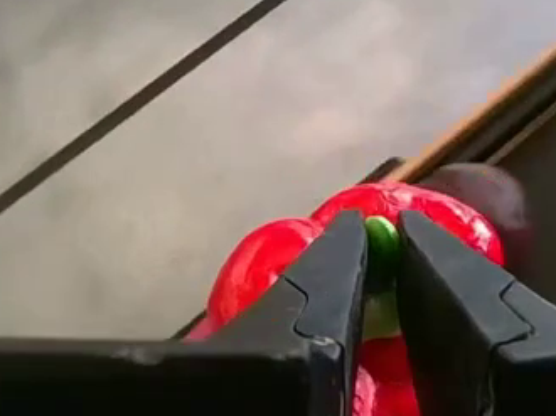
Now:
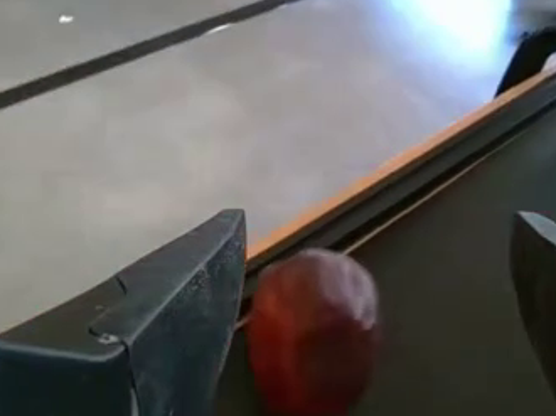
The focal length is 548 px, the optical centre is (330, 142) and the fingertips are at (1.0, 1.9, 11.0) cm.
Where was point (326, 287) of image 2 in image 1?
[468, 200]
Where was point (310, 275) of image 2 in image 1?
[453, 192]
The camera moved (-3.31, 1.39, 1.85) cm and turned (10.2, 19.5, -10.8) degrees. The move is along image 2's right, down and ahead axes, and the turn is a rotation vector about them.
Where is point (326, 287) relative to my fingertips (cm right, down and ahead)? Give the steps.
Match in image 1: (468, 200)
Lens distortion: small
Corrected for the turn = (468, 200) rotated by (-10.2, -19.5, 10.8) degrees = (258, 307)
Parallax in x = 258 − 326 = -68 px
Pixels from centre = 258 − 330 = -72 px
Depth = (focal length × move right − pixels from centre × move ahead) ÷ parallax = (548 × (-3.31) − (-72) × 1.85) ÷ (-68) = (-1813.88 − (-133.2)) ÷ (-68) = -1680.68 ÷ (-68) = 24.7 cm
Right of the camera = (x − centre x) × depth ÷ focal length = (326 − 330) × 24.7 ÷ 548 = -0.2 cm
Down from the camera = (y − centre y) × depth ÷ focal length = (287 − 142) × 24.7 ÷ 548 = 6.5 cm
From the fingertips = (right, down, depth) − fingertips = (-0.2, 6.5, 24.7) − (1.0, 1.9, 11.0) = (-1.2, 4.6, 13.7) cm
Between the fingers? no
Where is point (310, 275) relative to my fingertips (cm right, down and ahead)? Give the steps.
Match in image 1: (453, 192)
Lens distortion: small
Corrected for the turn = (453, 192) rotated by (-10.2, -19.5, 10.8) degrees = (244, 297)
Parallax in x = 244 − 310 = -66 px
Pixels from centre = 244 − 330 = -86 px
Depth = (focal length × move right − pixels from centre × move ahead) ÷ parallax = (548 × (-3.31) − (-86) × 1.85) ÷ (-66) = (-1813.88 − (-159.1)) ÷ (-66) = -1654.78 ÷ (-66) = 25.1 cm
Right of the camera = (x − centre x) × depth ÷ focal length = (310 − 330) × 25.1 ÷ 548 = -0.9 cm
Down from the camera = (y − centre y) × depth ÷ focal length = (275 − 142) × 25.1 ÷ 548 = 6.1 cm
From the fingertips = (right, down, depth) − fingertips = (-0.9, 6.1, 25.1) − (1.0, 1.9, 11.0) = (-1.9, 4.2, 14.1) cm
Between the fingers? no
